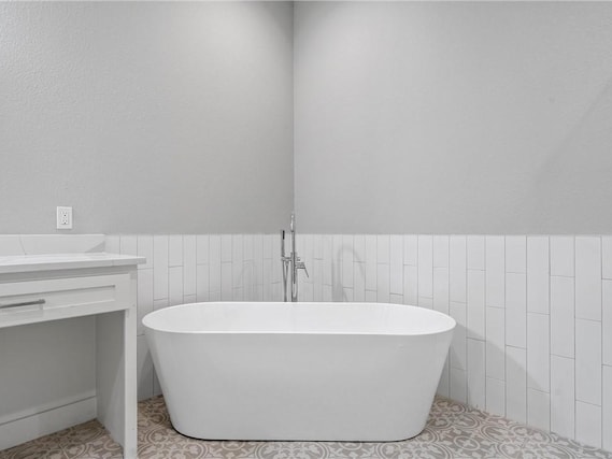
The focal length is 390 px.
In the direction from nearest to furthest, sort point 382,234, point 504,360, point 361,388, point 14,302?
point 14,302 → point 361,388 → point 504,360 → point 382,234

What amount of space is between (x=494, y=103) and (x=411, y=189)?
607 mm

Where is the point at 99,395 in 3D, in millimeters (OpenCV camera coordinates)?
(-1005, 805, 1841)

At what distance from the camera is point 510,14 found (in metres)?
1.91

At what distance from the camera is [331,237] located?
271 cm

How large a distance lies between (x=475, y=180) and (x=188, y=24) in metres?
1.87

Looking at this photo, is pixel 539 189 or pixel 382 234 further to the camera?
pixel 382 234

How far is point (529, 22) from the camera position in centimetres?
185

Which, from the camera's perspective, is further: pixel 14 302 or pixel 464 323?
pixel 464 323

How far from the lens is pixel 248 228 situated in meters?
2.64

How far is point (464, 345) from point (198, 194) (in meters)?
1.73

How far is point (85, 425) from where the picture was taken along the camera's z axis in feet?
5.98

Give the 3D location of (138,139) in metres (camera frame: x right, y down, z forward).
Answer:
(-0.91, -0.49, 2.05)

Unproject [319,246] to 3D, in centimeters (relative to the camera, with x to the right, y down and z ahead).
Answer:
(10, 12, 278)

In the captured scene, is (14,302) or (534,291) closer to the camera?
(14,302)

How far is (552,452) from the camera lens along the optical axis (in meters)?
1.63

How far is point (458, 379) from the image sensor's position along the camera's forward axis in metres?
2.12

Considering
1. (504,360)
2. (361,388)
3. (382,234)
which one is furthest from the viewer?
(382,234)

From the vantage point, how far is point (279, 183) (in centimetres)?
284

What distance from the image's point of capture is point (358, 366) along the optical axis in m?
1.60

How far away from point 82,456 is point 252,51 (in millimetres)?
2478

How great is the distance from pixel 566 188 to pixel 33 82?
2423mm

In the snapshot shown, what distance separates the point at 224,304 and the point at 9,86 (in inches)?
57.1
